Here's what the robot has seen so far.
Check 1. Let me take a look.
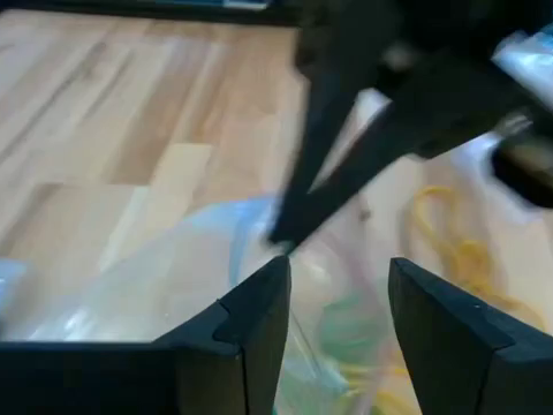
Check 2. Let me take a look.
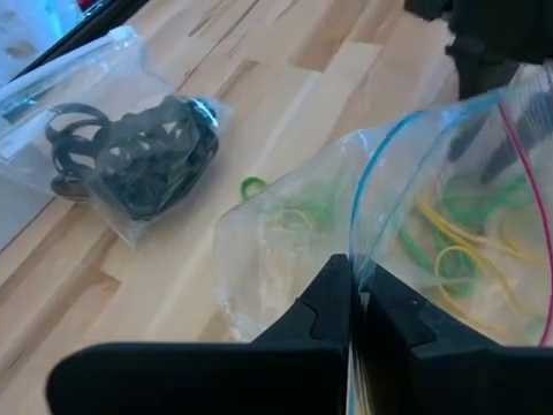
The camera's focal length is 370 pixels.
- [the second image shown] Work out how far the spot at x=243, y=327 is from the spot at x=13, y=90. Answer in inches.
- 9.4 inches.
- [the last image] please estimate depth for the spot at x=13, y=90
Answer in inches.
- 11.2 inches.
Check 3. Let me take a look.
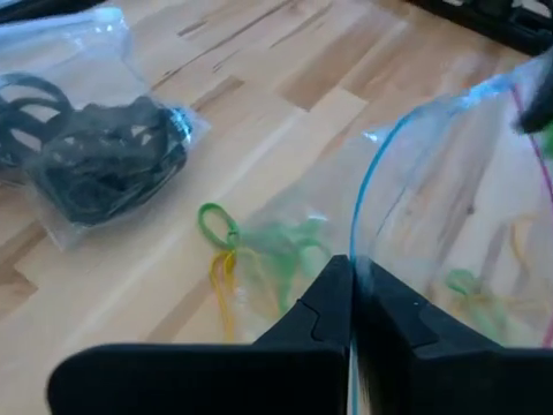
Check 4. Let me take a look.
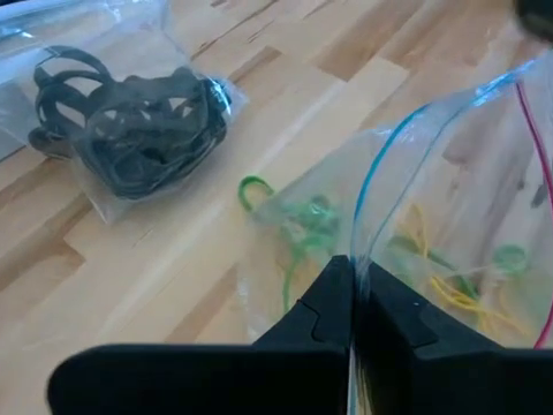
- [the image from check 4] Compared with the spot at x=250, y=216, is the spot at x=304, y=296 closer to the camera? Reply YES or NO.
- YES.
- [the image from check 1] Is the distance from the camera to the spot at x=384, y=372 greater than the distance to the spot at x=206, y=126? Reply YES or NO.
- NO.
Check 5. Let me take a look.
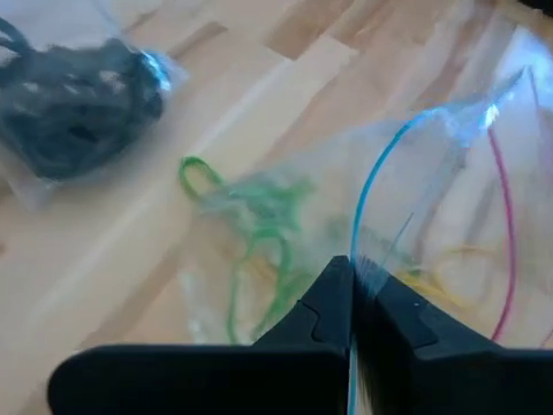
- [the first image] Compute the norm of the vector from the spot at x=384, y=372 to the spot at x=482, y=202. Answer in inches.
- 6.4 inches.
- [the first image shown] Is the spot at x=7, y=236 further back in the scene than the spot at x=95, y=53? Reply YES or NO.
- NO.
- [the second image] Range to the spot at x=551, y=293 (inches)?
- 8.2 inches.
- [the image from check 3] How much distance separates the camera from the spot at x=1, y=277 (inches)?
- 9.6 inches.
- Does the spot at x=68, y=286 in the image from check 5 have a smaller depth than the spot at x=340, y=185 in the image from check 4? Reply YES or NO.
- YES.
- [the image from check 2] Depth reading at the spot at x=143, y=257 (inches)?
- 11.0 inches.
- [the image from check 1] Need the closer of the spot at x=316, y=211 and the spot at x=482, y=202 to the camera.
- The spot at x=316, y=211.
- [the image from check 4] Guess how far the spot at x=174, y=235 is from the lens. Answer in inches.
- 10.0 inches.
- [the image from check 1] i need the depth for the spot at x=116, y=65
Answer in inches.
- 16.3 inches.
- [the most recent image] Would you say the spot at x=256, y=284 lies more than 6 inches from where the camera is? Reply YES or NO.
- YES.
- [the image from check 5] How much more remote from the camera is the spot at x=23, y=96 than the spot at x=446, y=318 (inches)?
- 5.8 inches.
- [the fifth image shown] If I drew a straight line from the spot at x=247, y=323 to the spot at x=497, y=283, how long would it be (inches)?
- 6.8 inches.
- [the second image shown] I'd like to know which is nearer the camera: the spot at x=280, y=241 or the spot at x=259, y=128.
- The spot at x=280, y=241.
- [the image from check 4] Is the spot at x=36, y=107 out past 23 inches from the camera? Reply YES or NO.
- NO.
